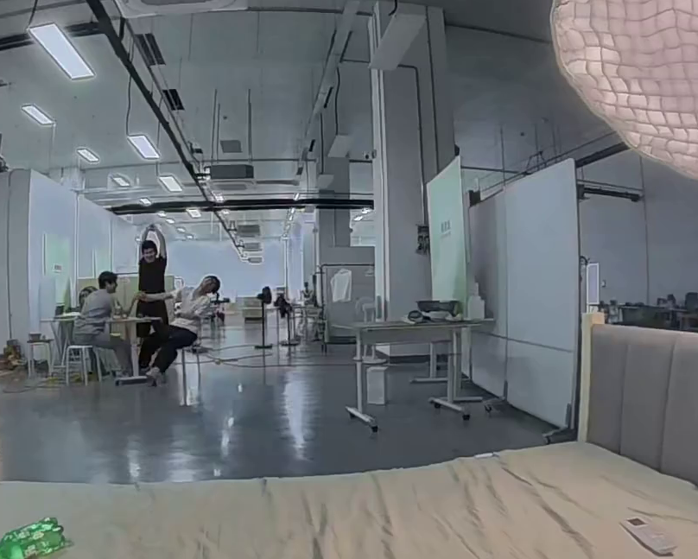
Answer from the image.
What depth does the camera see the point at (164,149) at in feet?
25.3 ft.
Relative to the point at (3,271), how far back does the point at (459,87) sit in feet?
4.7 ft.
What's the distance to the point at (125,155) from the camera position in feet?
25.0 ft.
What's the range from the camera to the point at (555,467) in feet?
3.7 ft.
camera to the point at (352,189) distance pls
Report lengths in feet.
26.6 ft.
